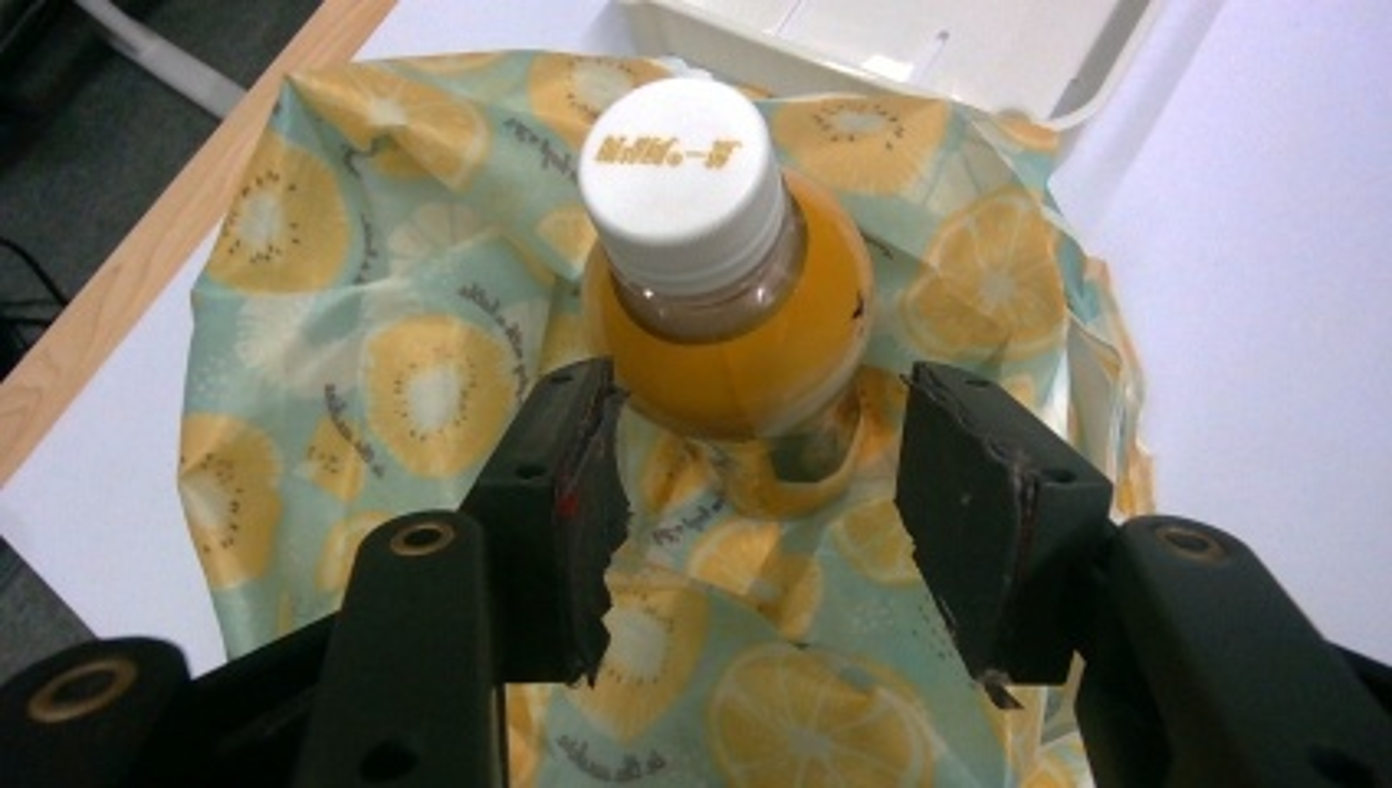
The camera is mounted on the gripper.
Q: Could you check if the white cap at (684, 195) is to the left or right of the lemon-print bag at (389, 287) in this image? Answer in JSON.
A: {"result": "right"}
Q: would the lemon-print bag at (389, 287) travel farther from the camera or closer to it on its way to the white cap at (684, 195)? Answer in JSON.
A: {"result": "closer"}
Q: Is the white cap at (684, 195) skinnier than 5 centimetres? Answer in JSON.
A: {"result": true}
